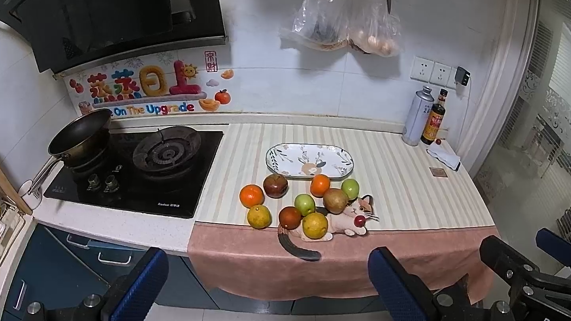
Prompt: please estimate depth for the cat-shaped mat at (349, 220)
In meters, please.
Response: I'd say 0.610 m.

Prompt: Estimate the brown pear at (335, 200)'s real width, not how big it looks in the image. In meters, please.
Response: I'd say 0.067 m.

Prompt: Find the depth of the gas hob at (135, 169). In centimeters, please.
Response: 75.5 cm or so.

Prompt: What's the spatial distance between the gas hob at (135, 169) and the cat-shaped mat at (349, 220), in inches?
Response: I get 27.8 in.

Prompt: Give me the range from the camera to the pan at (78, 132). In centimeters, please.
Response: It's about 79.3 cm away.

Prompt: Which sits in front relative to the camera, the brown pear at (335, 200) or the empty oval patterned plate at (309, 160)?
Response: Pretty sure it's the brown pear.

